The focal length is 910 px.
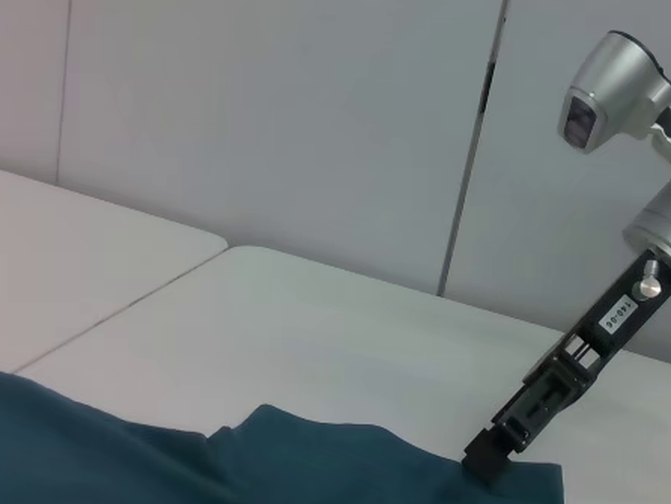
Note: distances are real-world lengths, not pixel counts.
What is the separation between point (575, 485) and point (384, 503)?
13.0cm

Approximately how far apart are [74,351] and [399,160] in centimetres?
32.6

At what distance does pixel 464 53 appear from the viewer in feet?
2.45

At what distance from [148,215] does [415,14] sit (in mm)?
314

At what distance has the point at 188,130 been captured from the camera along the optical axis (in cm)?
84.3

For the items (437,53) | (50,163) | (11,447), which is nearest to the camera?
(11,447)

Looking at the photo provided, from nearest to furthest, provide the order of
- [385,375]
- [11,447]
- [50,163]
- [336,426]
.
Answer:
1. [11,447]
2. [336,426]
3. [385,375]
4. [50,163]

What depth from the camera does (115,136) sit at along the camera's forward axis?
34.17 inches

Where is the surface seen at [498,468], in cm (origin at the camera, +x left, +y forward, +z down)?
(-9.1, 51.1, 12.1)

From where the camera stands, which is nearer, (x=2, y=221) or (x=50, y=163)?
(x=2, y=221)

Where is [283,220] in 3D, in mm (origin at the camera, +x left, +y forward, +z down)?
(47, 841, -29)

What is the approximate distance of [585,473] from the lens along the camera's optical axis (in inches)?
21.97

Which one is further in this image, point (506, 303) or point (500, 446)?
point (506, 303)

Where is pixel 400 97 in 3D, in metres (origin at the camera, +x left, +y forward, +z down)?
(-0.055, 0.773, -0.132)

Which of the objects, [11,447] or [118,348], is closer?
[11,447]

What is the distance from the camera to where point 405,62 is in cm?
76.3

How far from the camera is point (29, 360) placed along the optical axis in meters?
0.58

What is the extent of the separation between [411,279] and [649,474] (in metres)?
0.30

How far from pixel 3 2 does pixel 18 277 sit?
1.021 feet

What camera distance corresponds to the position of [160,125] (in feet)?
2.79

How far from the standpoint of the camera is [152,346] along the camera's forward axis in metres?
0.62

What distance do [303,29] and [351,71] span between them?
0.178 feet

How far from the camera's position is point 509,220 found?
2.547 ft
